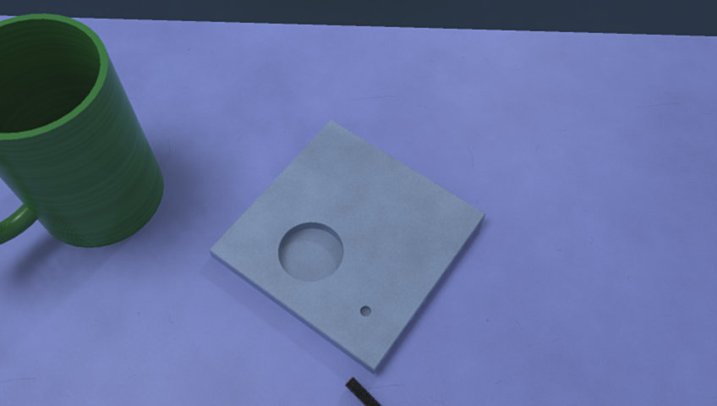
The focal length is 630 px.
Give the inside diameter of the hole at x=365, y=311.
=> Approx. 5 millimeters.
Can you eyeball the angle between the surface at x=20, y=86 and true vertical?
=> Approx. 0 degrees.
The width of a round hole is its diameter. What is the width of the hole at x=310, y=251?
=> Approx. 33 millimeters.
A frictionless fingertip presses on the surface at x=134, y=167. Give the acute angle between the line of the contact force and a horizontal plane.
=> Approx. 0 degrees.
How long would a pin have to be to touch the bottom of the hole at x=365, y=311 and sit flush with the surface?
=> Approx. 3 millimeters.
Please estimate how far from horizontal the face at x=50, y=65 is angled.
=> Approx. 90 degrees.
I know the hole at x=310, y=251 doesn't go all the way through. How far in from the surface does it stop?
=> Approx. 7 millimeters.
